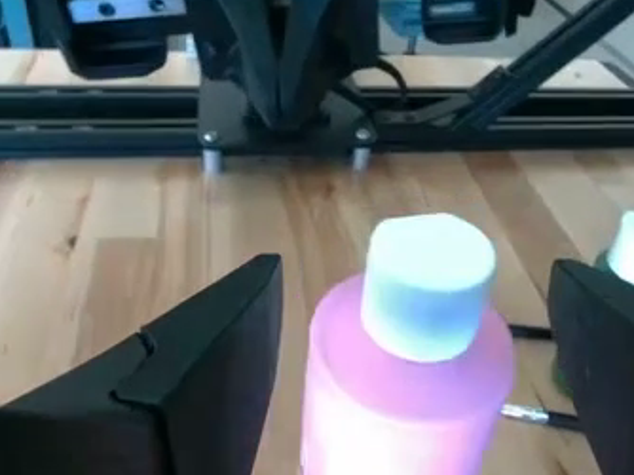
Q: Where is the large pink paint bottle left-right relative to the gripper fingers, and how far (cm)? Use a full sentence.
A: Seen from the wrist camera, the large pink paint bottle is offset from the fingertips by 0.3 cm left.
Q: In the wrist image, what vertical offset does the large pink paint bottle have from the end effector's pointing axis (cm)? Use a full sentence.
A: The up/down offset of the large pink paint bottle from the tool axis, in the gripper frame, is 2.5 cm down.
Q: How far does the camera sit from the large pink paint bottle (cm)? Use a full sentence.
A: The estimated depth of the large pink paint bottle from the camera is 13.1 cm.
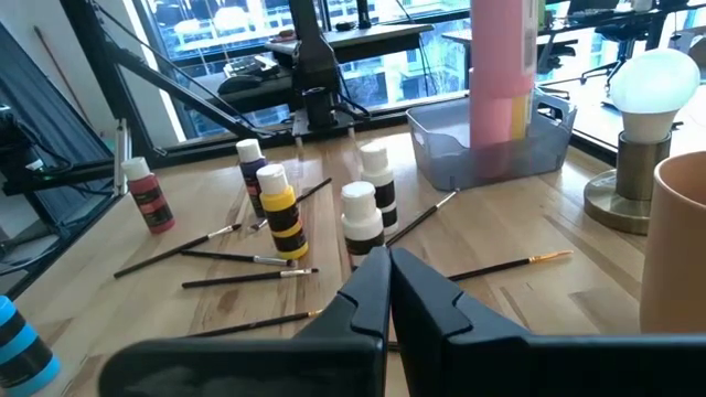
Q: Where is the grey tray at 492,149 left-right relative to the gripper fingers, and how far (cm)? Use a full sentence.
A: Seen from the wrist camera, the grey tray at 492,149 is offset from the fingertips by 15.0 cm right.
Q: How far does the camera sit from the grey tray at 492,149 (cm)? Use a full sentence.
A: The estimated depth of the grey tray at 492,149 from the camera is 44.1 cm.
